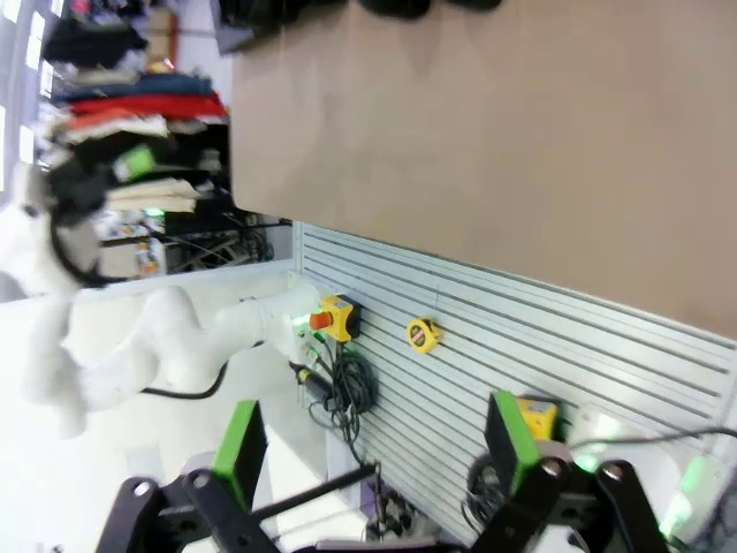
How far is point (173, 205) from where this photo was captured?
5.729 feet

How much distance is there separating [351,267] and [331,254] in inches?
3.35

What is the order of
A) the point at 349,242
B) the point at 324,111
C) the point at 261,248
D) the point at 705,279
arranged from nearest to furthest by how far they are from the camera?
the point at 705,279 → the point at 324,111 → the point at 349,242 → the point at 261,248

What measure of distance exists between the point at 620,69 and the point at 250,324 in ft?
2.742

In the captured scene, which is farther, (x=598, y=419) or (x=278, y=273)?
(x=278, y=273)

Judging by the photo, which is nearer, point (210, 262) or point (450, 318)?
point (450, 318)

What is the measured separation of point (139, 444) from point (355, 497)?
1.407m

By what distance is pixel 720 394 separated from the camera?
351mm

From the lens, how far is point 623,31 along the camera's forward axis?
27.2cm

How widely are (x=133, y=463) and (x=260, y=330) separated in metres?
1.521

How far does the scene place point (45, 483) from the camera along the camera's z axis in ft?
4.574

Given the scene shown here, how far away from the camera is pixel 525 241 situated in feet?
1.333

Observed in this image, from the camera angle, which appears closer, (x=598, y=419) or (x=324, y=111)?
(x=598, y=419)

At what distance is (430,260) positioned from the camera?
2.354ft

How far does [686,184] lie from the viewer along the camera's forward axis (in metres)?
0.265

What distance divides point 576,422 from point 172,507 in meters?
0.561

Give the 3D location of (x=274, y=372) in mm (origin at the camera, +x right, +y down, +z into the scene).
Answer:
(-529, 497, 2266)

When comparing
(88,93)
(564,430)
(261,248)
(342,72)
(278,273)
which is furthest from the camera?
(261,248)

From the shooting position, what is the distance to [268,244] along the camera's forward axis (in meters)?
3.285

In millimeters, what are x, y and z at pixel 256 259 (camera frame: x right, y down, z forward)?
(-945, -200, 3415)

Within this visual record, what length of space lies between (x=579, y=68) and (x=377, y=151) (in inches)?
12.17

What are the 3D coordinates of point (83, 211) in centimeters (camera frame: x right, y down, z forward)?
(-37.4, -9.4, 45.3)

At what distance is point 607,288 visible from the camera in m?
0.342
